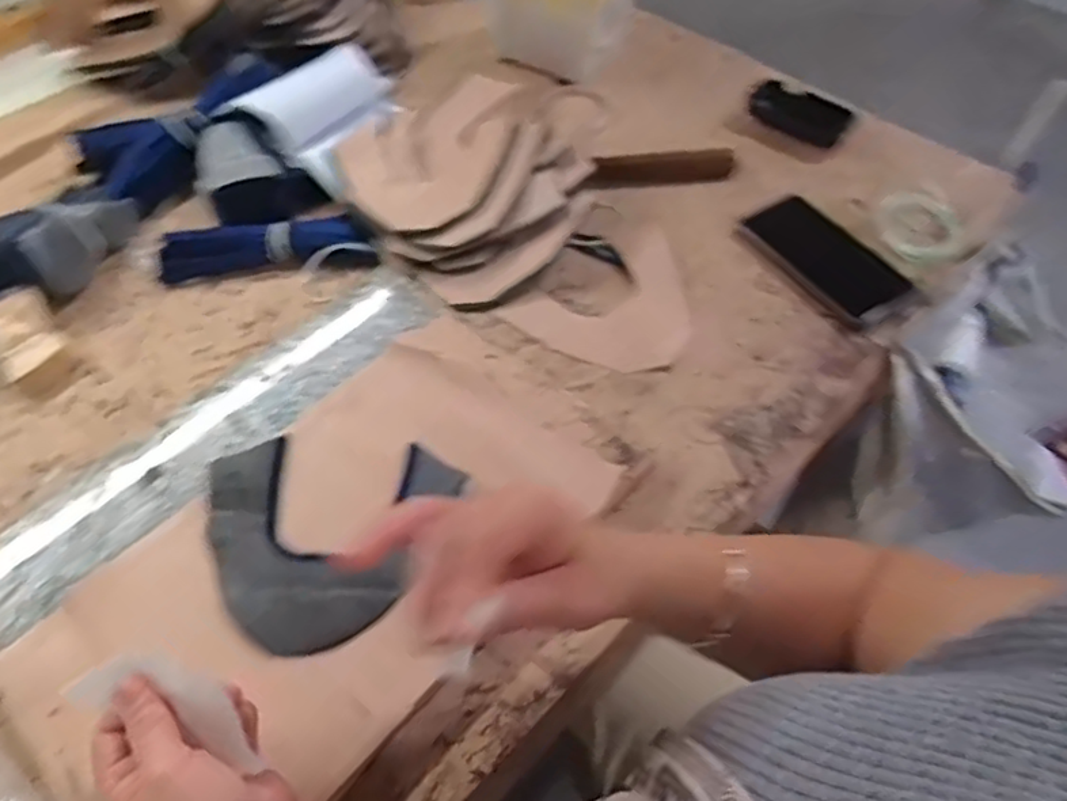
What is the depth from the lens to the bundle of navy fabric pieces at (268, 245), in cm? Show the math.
Opposite edges: (158, 259), (373, 238)
True size across the line of sight ≈ 19.5 cm
Size in the image = √((373 - 158)² + (259 - 238)²) = 216 px
Focal length ≈ 770 px
Distance = focal length × true size / size in the image = 770 × 19.5 / 216 = 69.5 cm
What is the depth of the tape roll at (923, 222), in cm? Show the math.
Opposite edges: (875, 226), (961, 226)
True size across the line of sight ≈ 8.1 cm
Size in the image = 961 - 875 = 86 px
Distance = focal length × true size / size in the image = 770 × 8.1 / 86 = 72.5 cm
